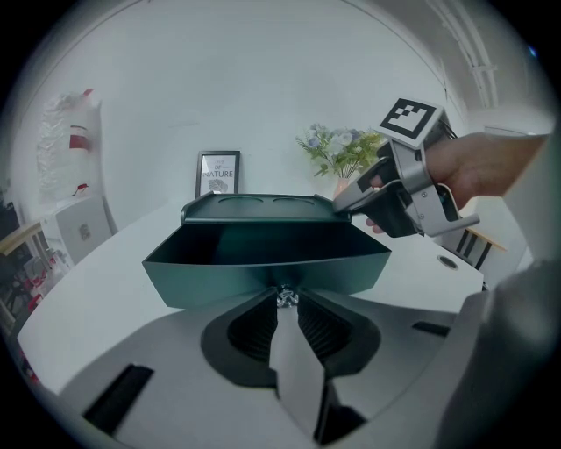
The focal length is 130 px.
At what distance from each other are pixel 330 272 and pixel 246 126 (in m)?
0.531

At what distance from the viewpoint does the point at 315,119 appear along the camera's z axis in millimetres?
450

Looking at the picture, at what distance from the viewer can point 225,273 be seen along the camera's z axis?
0.341 feet

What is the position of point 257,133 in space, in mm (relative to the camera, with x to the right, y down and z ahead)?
(-94, -334, 434)

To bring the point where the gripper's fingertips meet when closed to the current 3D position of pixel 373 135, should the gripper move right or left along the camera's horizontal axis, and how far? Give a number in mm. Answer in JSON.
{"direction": "right", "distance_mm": 273}

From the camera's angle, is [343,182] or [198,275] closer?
[198,275]

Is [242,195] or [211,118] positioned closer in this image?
[242,195]

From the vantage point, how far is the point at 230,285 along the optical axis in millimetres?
108

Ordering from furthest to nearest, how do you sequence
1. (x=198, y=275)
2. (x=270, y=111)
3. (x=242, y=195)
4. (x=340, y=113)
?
(x=340, y=113) > (x=270, y=111) > (x=242, y=195) > (x=198, y=275)

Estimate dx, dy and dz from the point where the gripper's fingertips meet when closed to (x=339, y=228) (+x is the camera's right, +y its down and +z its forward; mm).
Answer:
(85, -45, 96)

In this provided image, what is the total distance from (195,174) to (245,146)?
21.9 cm

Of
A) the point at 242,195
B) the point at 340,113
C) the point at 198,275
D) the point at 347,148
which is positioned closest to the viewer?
the point at 198,275

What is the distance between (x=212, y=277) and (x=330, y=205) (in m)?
0.218

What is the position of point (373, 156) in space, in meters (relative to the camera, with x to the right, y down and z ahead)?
(0.303, -0.221, 0.361)

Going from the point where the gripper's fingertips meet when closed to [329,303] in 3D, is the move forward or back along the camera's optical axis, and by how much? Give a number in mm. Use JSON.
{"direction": "back", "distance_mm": 37}

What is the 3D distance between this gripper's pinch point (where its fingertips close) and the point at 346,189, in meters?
0.144

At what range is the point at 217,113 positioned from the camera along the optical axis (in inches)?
14.64

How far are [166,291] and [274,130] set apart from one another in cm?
55.1

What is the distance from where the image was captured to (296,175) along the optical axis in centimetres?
52.5

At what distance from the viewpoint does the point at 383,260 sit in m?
0.131

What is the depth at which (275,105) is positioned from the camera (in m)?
0.403

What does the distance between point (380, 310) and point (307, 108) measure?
63.0 centimetres

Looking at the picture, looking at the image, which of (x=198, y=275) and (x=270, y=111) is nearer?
(x=198, y=275)

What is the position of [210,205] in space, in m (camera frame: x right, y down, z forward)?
(-0.113, -0.027, 0.192)

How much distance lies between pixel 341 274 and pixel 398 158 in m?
0.135

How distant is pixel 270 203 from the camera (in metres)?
0.231

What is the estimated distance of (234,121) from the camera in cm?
39.8
